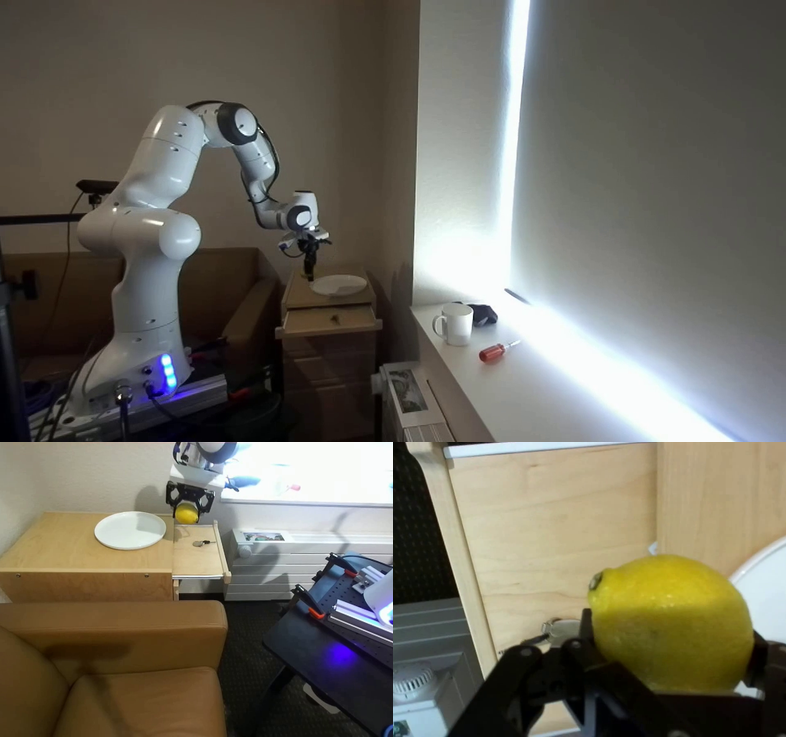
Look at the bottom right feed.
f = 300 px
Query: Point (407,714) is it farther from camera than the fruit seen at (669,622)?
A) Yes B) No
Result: A
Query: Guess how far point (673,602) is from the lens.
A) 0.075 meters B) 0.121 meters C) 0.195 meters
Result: B
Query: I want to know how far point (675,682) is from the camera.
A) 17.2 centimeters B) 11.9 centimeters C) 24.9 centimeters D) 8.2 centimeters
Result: B
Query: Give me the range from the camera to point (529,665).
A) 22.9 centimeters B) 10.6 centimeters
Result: B
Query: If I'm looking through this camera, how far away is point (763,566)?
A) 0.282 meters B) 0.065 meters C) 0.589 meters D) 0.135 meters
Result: A
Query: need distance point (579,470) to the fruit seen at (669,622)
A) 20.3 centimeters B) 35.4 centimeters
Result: A
